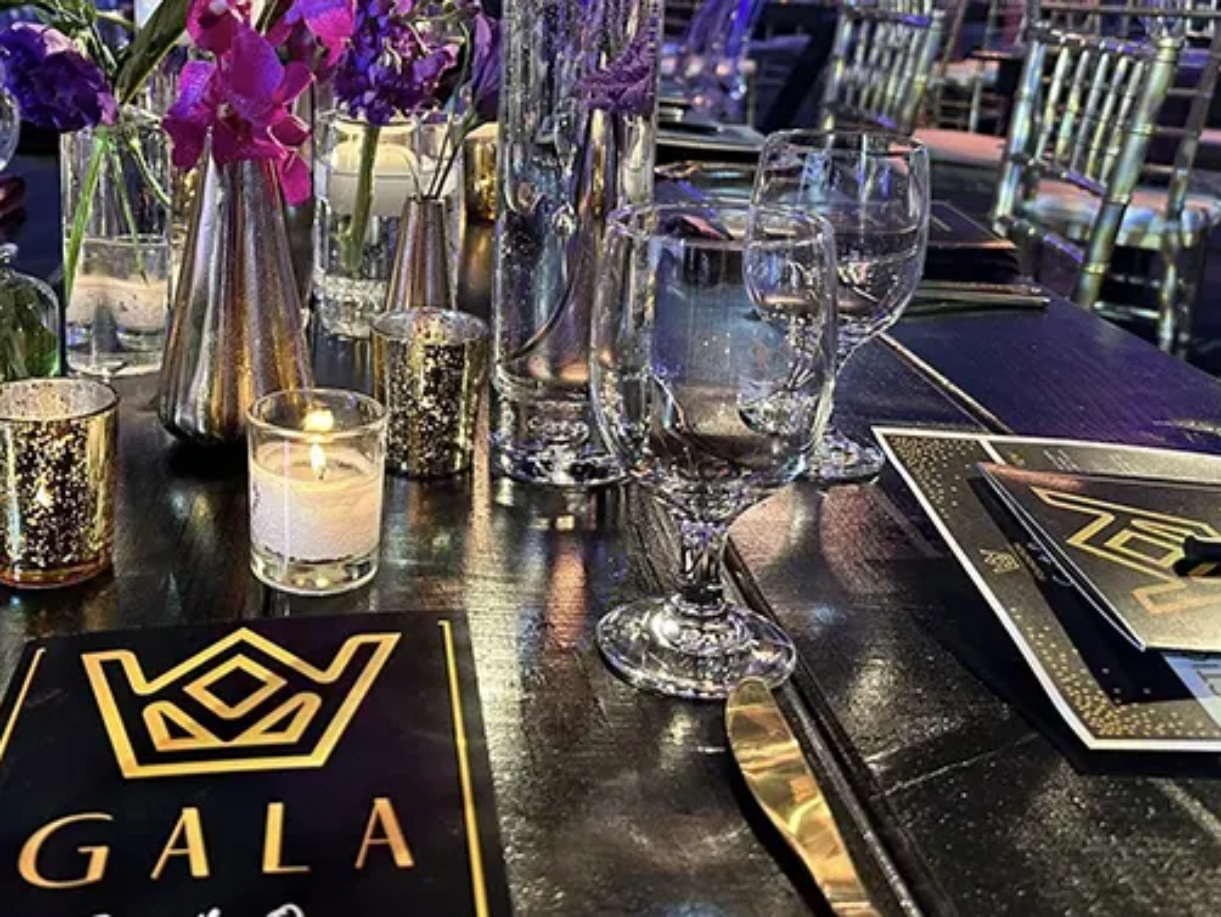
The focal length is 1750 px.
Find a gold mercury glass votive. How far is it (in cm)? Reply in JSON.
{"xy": [47, 480], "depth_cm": 57.5}
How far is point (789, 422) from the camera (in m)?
0.546
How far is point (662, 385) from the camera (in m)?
0.548
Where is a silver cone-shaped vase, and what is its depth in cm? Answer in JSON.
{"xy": [232, 307], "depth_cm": 67.8}
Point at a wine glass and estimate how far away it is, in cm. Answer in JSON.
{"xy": [706, 412], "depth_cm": 55.1}
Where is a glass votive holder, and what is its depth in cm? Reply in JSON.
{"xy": [314, 490], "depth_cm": 58.0}
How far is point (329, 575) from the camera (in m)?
0.585
